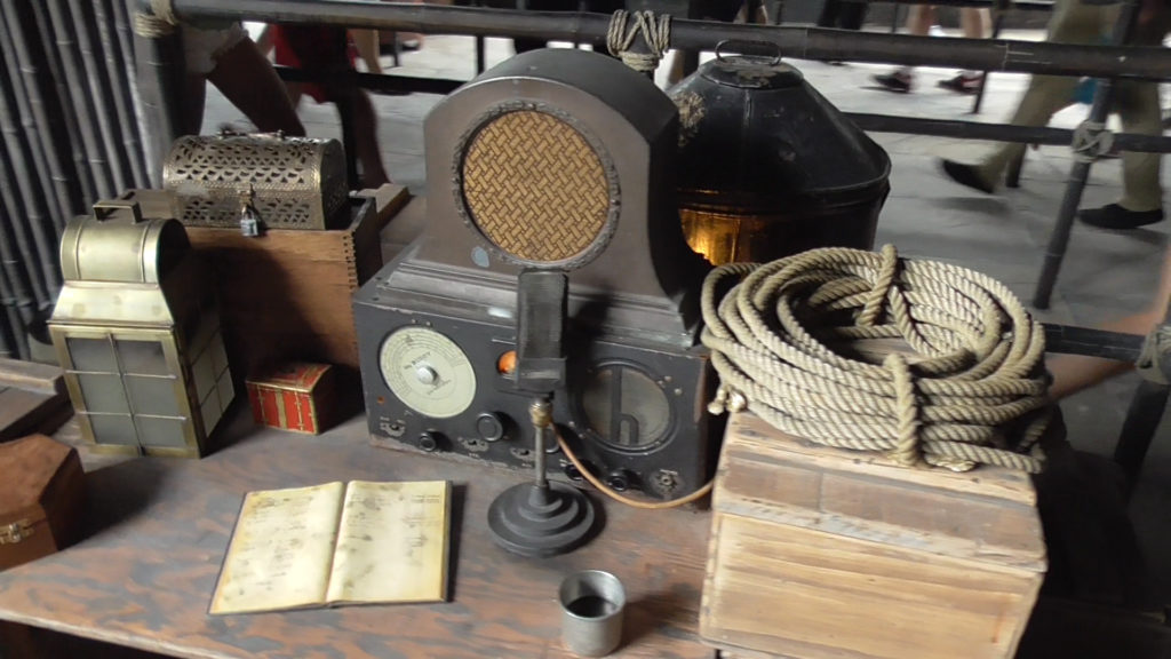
how long is the knotted rope at column 892, row 397 Approx. 0.38 m.
In this picture, how far from the camera is the knotted rope at column 892, row 397? Approx. 1.34 m.
Planning a pinch grasp on the brass lantern: how wide is it? Approx. 0.21 m.
Length of the brass lantern? Approx. 0.33 m.
